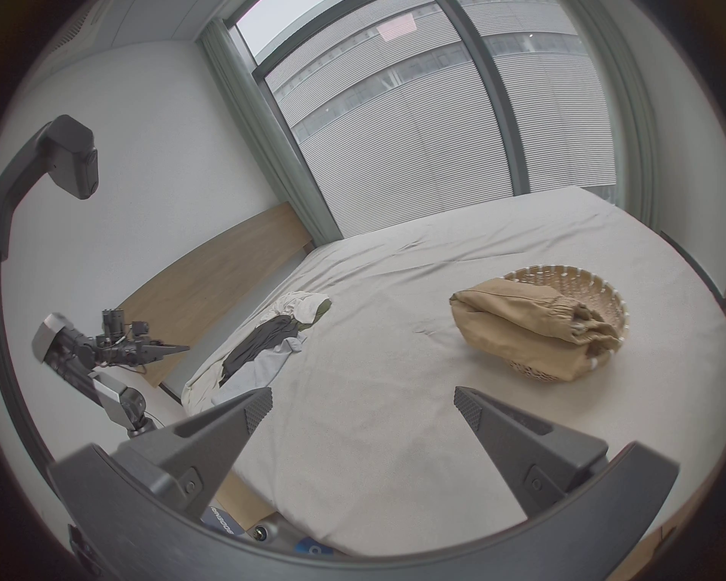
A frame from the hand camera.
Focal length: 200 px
the spot at pixel [313, 262] observed depth: 52.1 inches
estimated depth of the spot at pixel [238, 336]: 34.8 inches
the spot at pixel [200, 365]/the spot at pixel [534, 349] farther from lens: the spot at pixel [200, 365]
the spot at pixel [273, 323] z-depth: 28.7 inches
distance between the spot at pixel [238, 336] and the spot at pixel [200, 365]: 11.7 inches
the spot at pixel [220, 369] camera distance: 26.8 inches
depth of the spot at pixel [511, 178]: 38.1 inches
